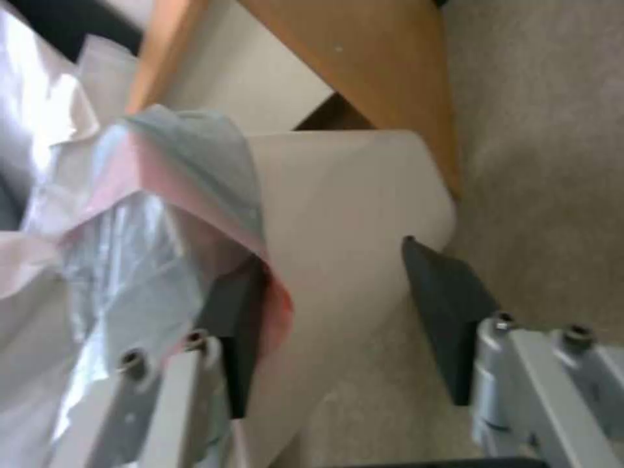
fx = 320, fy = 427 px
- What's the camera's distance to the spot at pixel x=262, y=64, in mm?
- Roughly 335 millimetres.
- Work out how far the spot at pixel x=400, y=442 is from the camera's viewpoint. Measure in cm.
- Depth: 50.5 centimetres.
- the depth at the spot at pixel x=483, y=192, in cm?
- Depth: 49.0 centimetres.
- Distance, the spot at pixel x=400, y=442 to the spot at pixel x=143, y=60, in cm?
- It's about 62.7 centimetres.
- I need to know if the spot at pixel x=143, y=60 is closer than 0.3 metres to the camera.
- No
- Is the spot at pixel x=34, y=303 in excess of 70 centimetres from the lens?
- No
